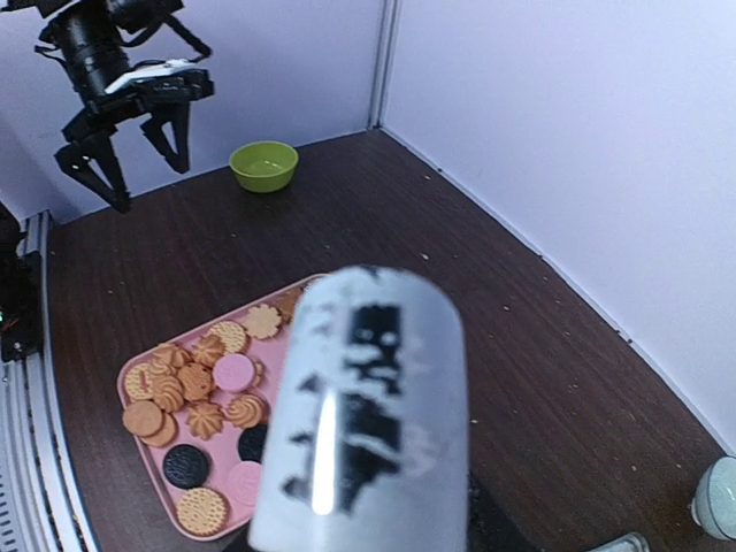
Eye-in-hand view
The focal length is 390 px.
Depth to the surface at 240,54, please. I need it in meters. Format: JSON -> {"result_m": 0.585}
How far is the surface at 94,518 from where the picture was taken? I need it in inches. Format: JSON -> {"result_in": 10.4}
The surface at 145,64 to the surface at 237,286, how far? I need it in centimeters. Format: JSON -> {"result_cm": 29.5}
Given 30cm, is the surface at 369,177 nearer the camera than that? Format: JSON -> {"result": false}
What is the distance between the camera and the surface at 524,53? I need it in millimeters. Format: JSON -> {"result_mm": 503}
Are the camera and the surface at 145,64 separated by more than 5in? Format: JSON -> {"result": true}
